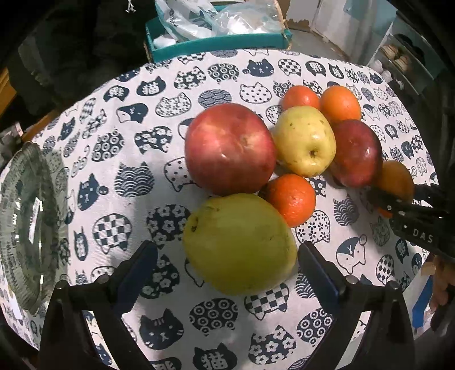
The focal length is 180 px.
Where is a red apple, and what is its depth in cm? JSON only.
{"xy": [230, 148], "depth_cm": 10.6}
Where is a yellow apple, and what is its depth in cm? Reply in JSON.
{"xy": [305, 140], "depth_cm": 11.4}
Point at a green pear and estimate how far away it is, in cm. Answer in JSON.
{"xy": [238, 244], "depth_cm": 8.5}
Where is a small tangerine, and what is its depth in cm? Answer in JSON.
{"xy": [291, 197], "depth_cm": 12.3}
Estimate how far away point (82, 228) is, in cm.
12.5
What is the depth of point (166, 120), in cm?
17.1
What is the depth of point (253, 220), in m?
0.090
